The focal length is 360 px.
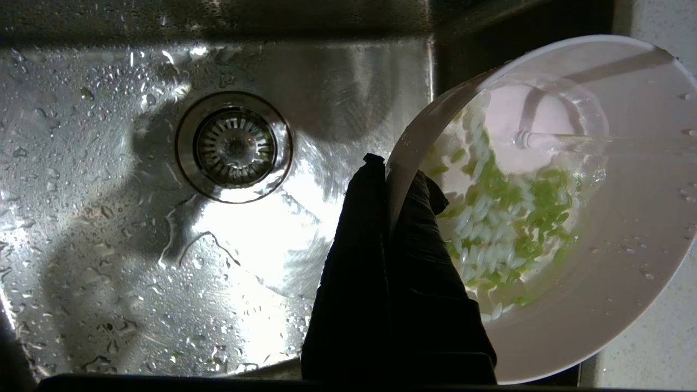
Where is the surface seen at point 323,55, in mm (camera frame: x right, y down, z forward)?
(-28, -152, 371)

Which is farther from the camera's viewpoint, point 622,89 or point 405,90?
point 405,90

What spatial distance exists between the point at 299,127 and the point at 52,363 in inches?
13.98

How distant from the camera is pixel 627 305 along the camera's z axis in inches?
6.72

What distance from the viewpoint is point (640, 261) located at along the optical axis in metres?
0.17

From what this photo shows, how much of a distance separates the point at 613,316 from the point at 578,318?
15mm

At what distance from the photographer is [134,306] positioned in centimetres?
37.5

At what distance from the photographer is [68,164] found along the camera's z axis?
326 mm

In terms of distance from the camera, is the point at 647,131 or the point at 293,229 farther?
the point at 293,229

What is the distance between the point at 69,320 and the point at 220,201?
0.634 feet

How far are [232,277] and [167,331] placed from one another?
0.09 m

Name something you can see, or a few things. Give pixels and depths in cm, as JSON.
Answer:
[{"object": "pale pink bowl", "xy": [598, 282], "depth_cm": 18.1}]

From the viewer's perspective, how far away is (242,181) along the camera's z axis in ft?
1.25

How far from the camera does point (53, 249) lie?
0.34 metres

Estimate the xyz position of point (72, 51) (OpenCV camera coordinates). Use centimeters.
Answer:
(-24.3, -13.0, 30.6)

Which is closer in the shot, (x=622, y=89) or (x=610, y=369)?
(x=622, y=89)

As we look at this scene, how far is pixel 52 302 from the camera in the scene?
1.148 feet

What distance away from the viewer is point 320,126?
15.26 inches
